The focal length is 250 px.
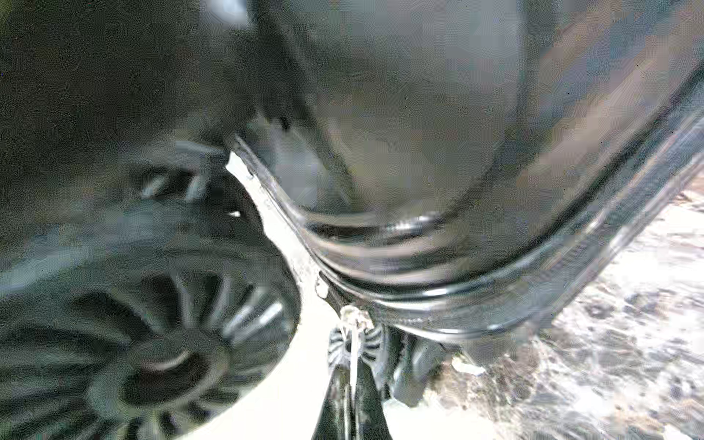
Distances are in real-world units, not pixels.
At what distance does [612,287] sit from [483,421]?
0.106 metres

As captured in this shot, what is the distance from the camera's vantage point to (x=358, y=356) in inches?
3.54

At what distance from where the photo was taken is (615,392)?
0.125m

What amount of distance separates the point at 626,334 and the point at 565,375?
0.125ft

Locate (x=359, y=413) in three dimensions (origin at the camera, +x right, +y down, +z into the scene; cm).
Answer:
(0.3, 4.8, 6.7)

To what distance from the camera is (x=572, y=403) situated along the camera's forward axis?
0.130 m

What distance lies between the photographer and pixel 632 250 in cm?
14.9

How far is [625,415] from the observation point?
120 millimetres

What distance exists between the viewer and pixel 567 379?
0.135m

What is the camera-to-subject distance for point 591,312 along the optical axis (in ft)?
0.471

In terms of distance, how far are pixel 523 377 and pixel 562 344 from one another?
29 millimetres

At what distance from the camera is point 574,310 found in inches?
5.83

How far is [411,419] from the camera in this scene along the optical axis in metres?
0.159

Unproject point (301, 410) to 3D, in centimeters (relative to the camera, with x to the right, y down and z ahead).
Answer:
(-3.7, 14.0, 19.9)

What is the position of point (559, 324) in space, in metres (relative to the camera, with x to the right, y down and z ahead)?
(0.127, 0.056, 0.148)
